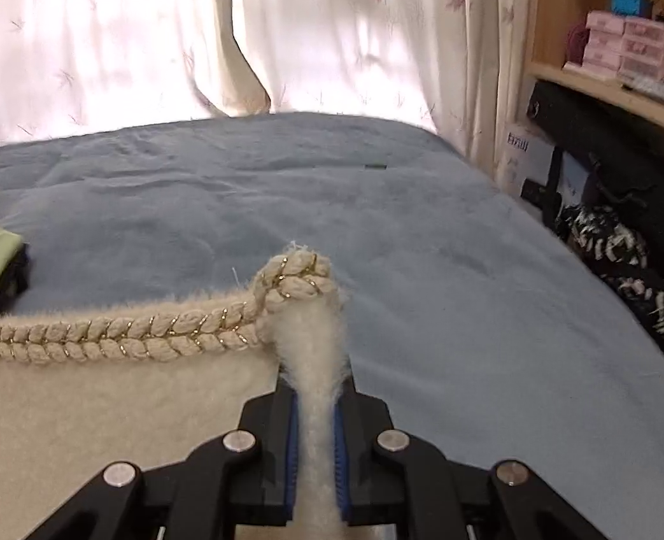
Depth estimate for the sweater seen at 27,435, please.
4.4 inches
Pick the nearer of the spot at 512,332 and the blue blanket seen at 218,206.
the spot at 512,332
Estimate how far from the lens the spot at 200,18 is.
34.1 inches
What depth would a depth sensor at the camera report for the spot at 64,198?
23.0 inches
